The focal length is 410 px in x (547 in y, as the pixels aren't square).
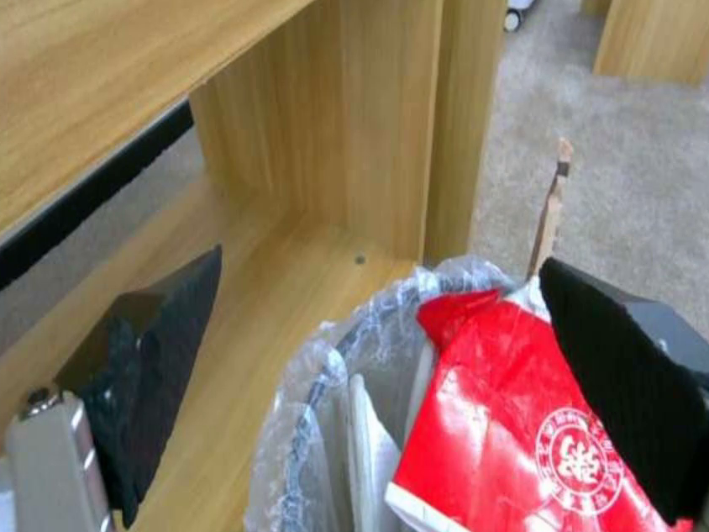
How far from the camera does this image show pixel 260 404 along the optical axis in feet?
1.415

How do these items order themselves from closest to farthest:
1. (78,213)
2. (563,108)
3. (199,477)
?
1. (199,477)
2. (78,213)
3. (563,108)

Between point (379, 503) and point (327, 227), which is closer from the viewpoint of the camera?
point (379, 503)

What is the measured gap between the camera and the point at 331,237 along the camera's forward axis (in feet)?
1.919

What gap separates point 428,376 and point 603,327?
0.520ft

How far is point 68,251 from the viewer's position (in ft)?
2.451

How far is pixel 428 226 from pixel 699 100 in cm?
77.8

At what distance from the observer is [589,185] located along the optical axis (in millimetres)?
811

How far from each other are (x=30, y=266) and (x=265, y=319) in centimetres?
51.5

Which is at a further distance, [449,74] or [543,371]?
[449,74]

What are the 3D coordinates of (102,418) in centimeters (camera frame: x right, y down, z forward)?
(-4.6, 2.1, 7.3)

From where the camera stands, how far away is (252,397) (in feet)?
1.427

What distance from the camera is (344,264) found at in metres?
0.553

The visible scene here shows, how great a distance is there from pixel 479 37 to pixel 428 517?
1.334 ft

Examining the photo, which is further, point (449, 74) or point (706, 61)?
point (706, 61)

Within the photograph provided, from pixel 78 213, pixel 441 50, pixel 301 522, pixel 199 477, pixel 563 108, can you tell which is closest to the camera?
pixel 301 522

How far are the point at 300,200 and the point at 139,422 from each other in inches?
21.17

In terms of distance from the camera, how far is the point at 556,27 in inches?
49.69

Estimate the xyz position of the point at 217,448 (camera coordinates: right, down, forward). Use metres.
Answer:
(-0.135, 0.135, 0.399)

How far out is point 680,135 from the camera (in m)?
0.868

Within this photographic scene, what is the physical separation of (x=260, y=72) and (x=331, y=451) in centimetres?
41.1

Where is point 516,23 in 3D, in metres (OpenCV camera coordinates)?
(0.460, -0.517, 1.172)

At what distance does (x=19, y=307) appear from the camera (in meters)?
0.658
